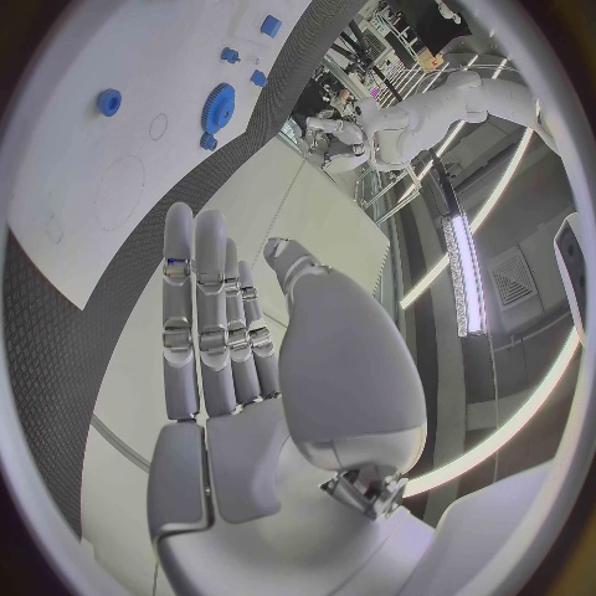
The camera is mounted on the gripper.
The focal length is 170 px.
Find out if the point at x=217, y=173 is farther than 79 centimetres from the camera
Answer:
no
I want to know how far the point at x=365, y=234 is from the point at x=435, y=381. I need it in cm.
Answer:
163.6 centimetres
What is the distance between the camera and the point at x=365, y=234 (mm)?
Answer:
1187 millimetres
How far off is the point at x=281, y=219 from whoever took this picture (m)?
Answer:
1.052 metres
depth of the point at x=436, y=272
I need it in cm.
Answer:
142.6 centimetres
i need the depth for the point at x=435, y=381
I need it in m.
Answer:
1.425 metres
